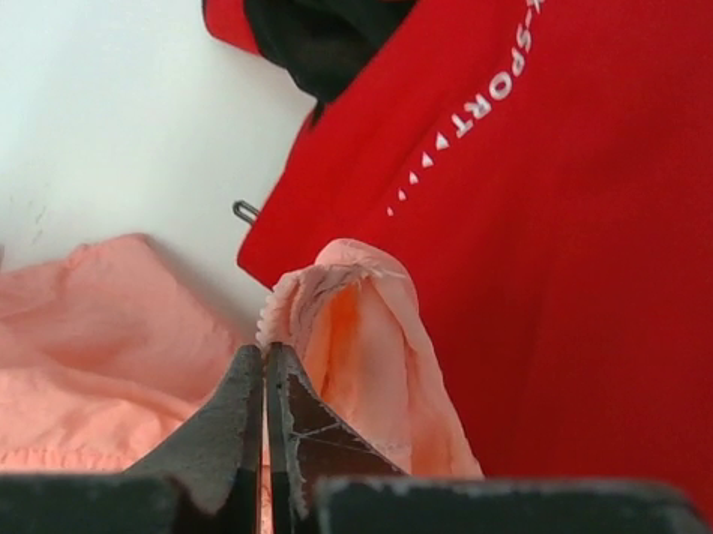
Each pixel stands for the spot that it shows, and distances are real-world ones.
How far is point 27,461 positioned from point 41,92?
31.5cm

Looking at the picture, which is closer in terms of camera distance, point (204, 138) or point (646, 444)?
point (646, 444)

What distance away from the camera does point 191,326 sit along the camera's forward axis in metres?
0.342

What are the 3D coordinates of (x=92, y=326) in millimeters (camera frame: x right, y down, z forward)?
(-146, 33, 342)

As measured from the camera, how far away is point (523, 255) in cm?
21.4

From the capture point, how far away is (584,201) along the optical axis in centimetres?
20.1

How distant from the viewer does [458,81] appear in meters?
0.246

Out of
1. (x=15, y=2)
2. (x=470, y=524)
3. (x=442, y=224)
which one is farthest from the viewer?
(x=15, y=2)

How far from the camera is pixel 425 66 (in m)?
0.254

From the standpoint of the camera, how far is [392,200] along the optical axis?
0.851 feet

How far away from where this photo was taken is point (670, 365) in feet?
0.589

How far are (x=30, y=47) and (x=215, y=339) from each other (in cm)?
31.3

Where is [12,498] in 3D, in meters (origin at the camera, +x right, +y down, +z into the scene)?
(-0.018, 0.012, 0.031)

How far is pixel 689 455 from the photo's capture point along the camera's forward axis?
175 millimetres

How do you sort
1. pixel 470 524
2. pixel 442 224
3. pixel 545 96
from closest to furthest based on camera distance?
pixel 470 524, pixel 545 96, pixel 442 224

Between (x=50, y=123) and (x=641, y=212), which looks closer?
(x=641, y=212)

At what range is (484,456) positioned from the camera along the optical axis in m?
0.211

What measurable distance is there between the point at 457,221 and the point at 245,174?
7.53 inches

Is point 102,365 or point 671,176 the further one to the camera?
point 102,365

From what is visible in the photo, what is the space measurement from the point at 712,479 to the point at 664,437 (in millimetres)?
14

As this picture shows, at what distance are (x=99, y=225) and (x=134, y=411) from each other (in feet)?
0.603

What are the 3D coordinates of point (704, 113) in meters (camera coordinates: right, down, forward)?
(0.088, -0.039, 0.178)

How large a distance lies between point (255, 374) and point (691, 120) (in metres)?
0.134
